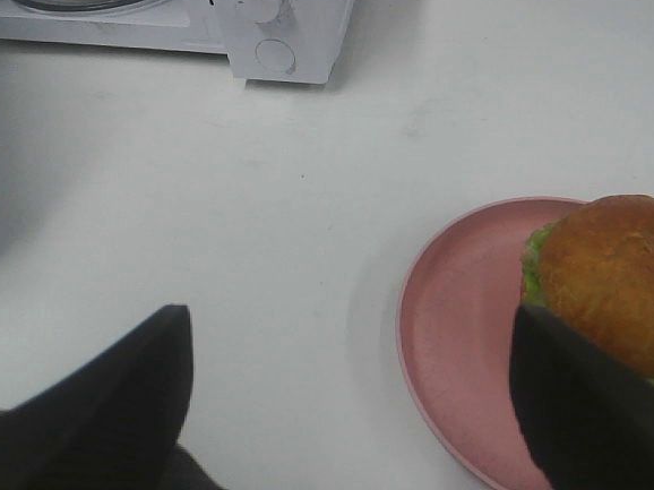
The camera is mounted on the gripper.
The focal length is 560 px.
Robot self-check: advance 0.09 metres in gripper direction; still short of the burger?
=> yes
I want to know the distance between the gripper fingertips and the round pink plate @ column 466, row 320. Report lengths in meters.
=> 0.270 metres
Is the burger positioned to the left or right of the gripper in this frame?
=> right
